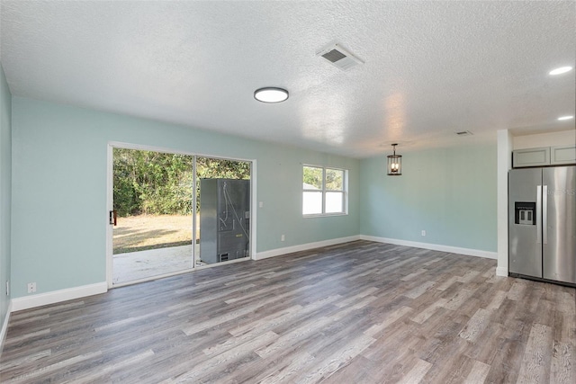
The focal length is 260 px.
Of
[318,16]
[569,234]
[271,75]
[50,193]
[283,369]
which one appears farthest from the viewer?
[569,234]

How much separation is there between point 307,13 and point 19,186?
11.8 ft

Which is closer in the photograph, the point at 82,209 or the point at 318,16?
the point at 318,16

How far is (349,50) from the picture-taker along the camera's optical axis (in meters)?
2.02

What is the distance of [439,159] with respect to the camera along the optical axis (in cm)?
627

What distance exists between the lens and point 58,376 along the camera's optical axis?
1.89 meters

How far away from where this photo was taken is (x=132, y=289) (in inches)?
143

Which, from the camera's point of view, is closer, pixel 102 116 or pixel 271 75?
pixel 271 75

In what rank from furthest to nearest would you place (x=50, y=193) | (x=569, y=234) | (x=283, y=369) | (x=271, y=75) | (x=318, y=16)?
(x=569, y=234) → (x=50, y=193) → (x=271, y=75) → (x=283, y=369) → (x=318, y=16)

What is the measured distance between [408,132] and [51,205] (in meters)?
5.28

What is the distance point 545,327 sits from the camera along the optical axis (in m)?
2.60

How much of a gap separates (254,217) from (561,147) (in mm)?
5349

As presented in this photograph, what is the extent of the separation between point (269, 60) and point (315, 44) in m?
0.43

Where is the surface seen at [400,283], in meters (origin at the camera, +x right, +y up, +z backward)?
(1.68, -1.38, -3.90)

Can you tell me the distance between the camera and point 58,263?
3.19 m

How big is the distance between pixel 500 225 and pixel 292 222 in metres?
3.87

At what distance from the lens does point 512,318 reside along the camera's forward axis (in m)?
2.81

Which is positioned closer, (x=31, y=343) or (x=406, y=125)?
(x=31, y=343)

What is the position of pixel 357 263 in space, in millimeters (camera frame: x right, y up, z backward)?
(1358, -1385, -5070)

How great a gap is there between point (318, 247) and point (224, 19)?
18.4ft

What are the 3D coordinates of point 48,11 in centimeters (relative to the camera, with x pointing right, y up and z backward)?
(-147, 111, -160)

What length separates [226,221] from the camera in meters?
5.07

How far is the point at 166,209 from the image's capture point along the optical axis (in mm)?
5188
